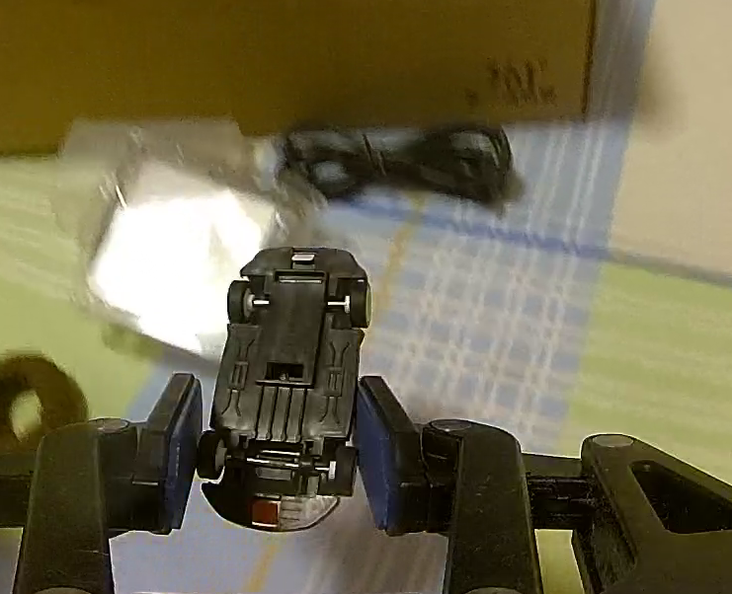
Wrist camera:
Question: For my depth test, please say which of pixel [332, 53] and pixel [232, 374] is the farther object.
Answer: Pixel [332, 53]

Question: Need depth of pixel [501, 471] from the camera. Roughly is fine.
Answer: Approximately 9 cm

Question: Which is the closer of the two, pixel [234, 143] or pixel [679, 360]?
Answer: Pixel [679, 360]

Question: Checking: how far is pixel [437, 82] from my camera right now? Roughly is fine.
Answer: Approximately 28 cm

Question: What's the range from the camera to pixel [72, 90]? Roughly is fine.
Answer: Approximately 29 cm

